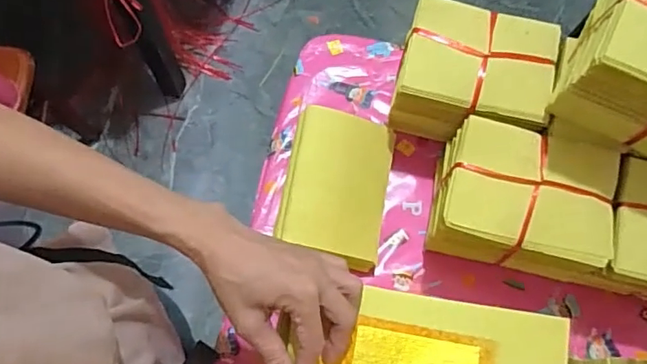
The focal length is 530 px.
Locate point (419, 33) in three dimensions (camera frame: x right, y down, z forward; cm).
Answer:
(10.4, -16.1, 56.7)

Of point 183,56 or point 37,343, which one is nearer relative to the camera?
point 37,343

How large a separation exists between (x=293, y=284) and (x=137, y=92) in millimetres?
1249

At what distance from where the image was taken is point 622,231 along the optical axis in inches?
20.19

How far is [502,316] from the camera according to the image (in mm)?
436

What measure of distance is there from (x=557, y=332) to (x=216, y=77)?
127.0 centimetres

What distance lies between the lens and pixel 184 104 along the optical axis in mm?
1488

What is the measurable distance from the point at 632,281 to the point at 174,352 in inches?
17.61

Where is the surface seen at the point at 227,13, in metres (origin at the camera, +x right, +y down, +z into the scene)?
(-0.288, -0.506, 1.582)

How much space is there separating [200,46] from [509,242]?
1.26 m

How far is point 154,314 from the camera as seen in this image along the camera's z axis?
0.48m

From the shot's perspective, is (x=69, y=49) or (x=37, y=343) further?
(x=69, y=49)

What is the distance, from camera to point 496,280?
61.5 cm

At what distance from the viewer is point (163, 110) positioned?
1.49 m

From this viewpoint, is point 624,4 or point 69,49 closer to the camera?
point 624,4

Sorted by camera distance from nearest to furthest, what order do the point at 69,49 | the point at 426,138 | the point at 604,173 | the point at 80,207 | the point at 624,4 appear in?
1. the point at 80,207
2. the point at 624,4
3. the point at 604,173
4. the point at 426,138
5. the point at 69,49

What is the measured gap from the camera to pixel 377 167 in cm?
60.8

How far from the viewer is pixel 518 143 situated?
53.7cm

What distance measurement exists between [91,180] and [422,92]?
13.21 inches

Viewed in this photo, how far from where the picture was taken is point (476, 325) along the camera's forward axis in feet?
1.44

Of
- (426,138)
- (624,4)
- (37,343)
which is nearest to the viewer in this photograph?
(37,343)

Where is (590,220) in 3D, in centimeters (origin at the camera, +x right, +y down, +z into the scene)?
(25.6, 3.7, 50.5)

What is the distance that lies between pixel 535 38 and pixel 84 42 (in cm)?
127.1
